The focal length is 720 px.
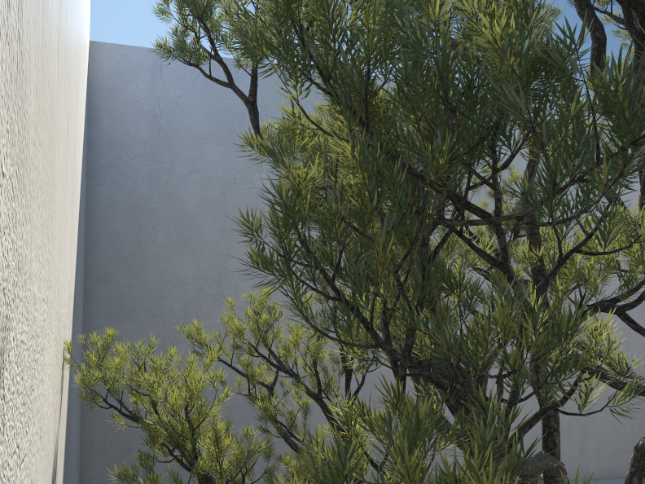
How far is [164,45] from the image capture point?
160 centimetres

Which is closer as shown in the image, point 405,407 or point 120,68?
point 405,407

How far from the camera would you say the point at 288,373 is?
1.80 meters

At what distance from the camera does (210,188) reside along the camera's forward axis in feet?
14.7

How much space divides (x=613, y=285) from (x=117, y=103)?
12.1 feet

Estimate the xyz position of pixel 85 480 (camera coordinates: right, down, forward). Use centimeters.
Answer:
(-138, 138, 408)

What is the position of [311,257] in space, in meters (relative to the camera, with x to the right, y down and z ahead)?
(-0.01, 0.01, 0.64)

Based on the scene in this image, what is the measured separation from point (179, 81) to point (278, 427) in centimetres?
312

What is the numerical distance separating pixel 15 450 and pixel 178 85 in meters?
4.05

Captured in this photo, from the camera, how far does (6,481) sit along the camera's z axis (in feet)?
1.94

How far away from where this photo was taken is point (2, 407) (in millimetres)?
557

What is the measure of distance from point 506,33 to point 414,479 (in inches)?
11.7

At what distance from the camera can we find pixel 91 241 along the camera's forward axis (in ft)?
13.9

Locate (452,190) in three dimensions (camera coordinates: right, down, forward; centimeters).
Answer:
(13, -5, 70)

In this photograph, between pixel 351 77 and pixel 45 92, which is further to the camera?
pixel 45 92

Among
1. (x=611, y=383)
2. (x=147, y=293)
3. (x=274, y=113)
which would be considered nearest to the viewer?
(x=611, y=383)

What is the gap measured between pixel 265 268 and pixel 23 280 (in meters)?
0.25

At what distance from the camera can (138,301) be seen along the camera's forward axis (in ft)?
14.1

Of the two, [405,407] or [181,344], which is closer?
[405,407]

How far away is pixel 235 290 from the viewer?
176 inches

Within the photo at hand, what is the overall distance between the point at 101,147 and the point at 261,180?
973mm

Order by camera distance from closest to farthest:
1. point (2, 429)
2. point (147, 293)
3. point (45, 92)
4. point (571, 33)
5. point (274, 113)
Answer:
point (571, 33) < point (2, 429) < point (45, 92) < point (147, 293) < point (274, 113)

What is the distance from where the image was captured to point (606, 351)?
2.29 feet
